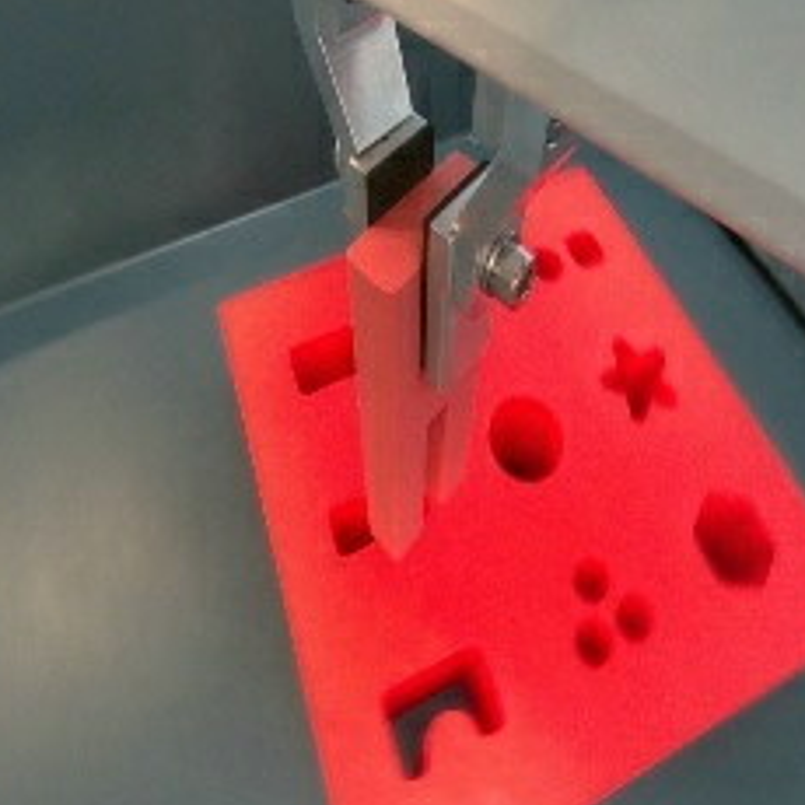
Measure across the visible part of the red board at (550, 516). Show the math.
True size ≈ 23.0 cm
Edge pixels: (288, 614), (764, 437)
Size in pixels = √((764 - 288)² + (614 - 437)²) = 508 px
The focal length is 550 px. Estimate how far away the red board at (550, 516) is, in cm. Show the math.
Depth = focal length · true size / size in pixels = 550 · 23.0 / 508 = 24.9 cm
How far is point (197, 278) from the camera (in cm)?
36.4
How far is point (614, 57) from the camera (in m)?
0.068
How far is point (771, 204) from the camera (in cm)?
6.4
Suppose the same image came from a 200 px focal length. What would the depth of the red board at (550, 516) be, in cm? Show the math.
Depth = focal length · true size / size in pixels = 200 · 23.0 / 508 = 9.1 cm
